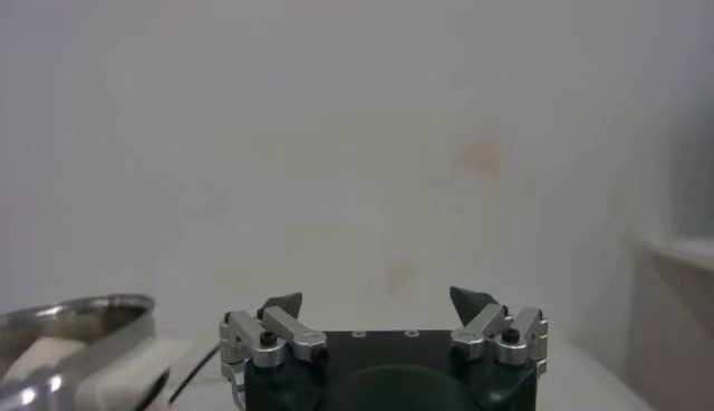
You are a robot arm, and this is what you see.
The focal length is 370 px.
The surface at (254, 288) has a depth from the camera of 24.5 inches.
Comparing the surface at (109, 308) and the surface at (676, 95), the smaller distance from the camera belongs to the surface at (109, 308).
In camera coordinates, the surface at (21, 139) has a depth of 24.9 inches.
The distance separating the surface at (676, 95) and the surface at (109, 308) is roughly 33.2 inches.
